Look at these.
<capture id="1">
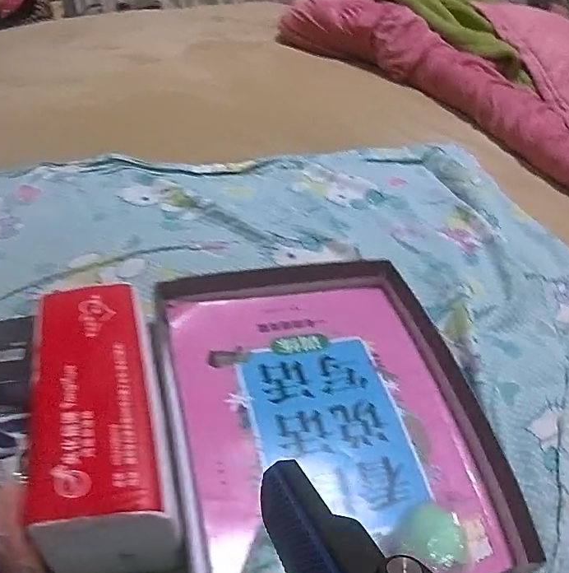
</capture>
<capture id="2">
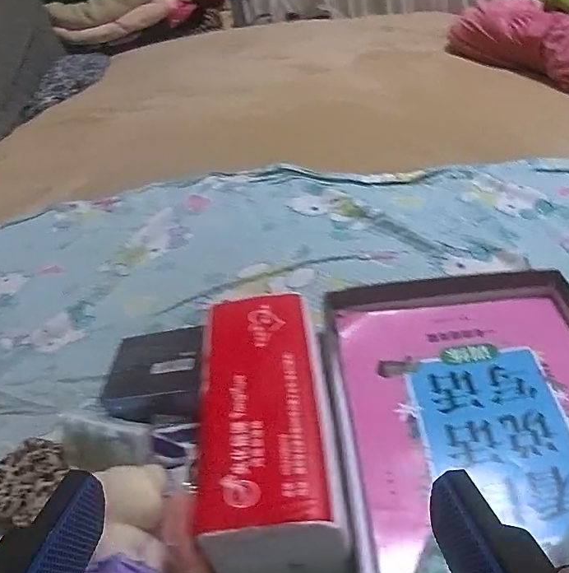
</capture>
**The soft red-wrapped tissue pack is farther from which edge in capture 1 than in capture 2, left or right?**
right

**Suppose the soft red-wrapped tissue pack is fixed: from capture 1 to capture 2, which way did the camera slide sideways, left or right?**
left

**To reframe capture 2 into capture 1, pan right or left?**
right

